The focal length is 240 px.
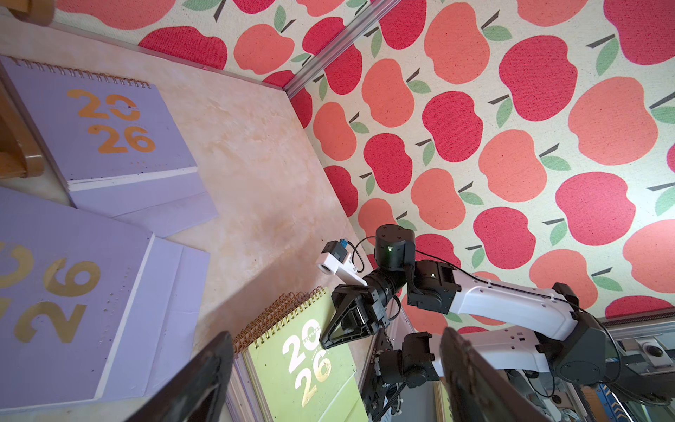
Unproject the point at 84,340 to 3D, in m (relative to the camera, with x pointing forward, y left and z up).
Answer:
(0.210, 0.221, -0.112)

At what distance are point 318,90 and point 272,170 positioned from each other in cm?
39.6

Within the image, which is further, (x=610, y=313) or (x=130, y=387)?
(x=610, y=313)

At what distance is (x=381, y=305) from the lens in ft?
1.20

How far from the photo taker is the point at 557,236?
2.111 feet

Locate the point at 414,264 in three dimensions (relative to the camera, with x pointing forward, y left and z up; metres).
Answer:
(0.420, -0.145, -0.097)

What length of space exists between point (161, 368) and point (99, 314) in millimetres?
83

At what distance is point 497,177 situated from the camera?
2.170 ft

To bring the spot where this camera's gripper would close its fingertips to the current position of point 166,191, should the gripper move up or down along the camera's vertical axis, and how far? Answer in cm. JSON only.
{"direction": "up", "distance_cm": 7.0}

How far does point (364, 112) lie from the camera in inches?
29.79

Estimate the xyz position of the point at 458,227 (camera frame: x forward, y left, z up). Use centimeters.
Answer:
(73.1, -39.0, -6.0)

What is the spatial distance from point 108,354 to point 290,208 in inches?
14.45

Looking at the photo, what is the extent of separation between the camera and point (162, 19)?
39.7 centimetres

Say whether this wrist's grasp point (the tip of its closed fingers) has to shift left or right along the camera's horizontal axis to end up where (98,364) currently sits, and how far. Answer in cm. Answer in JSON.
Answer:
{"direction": "left", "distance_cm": 21.0}

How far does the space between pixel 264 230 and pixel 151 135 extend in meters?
0.22

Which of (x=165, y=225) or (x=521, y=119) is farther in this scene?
(x=521, y=119)

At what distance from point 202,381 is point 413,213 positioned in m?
0.76

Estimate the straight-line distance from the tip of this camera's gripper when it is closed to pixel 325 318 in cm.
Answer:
29.2

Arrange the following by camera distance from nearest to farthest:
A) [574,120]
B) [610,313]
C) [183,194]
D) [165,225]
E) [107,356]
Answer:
[107,356], [165,225], [183,194], [574,120], [610,313]

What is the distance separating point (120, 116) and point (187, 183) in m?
0.11

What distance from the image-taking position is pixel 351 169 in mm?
819

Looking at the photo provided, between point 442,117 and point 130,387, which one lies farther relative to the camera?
point 442,117

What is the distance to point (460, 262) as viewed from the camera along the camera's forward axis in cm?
75.5

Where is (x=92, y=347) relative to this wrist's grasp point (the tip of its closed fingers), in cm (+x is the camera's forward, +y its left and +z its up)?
(11.6, 21.6, -6.8)

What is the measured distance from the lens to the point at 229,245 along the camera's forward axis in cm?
37.8

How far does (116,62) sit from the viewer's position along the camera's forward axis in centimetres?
34.3

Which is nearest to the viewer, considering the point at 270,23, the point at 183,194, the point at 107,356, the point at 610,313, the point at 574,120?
the point at 107,356
